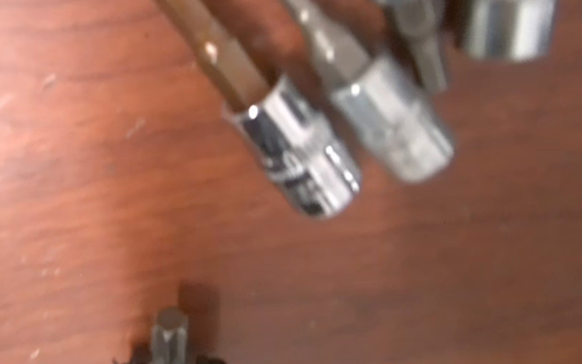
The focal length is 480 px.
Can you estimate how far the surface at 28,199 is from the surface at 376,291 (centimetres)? approximately 6.7 cm
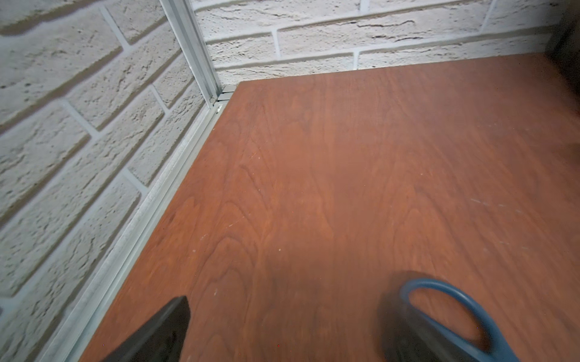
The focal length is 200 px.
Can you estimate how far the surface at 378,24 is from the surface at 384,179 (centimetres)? approximately 26.5 cm
